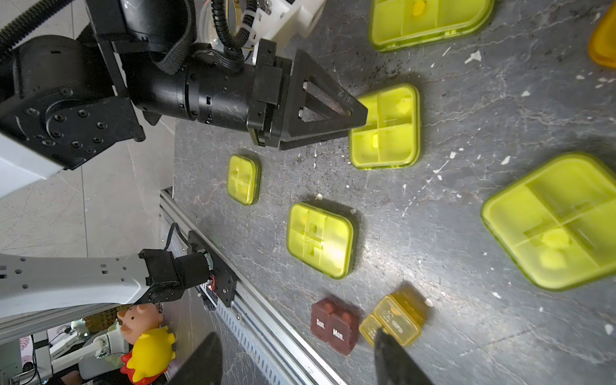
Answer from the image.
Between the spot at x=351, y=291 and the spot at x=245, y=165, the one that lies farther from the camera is the spot at x=245, y=165.
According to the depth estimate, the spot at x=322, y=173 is 0.33 m from the camera.
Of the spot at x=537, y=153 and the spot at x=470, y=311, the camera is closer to the spot at x=537, y=153.
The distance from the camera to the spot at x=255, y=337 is 0.45 m.
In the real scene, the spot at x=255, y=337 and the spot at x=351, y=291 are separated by 0.24 m, point to point.
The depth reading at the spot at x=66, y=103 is 0.16 m.
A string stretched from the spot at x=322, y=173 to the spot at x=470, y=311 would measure 0.20 m.
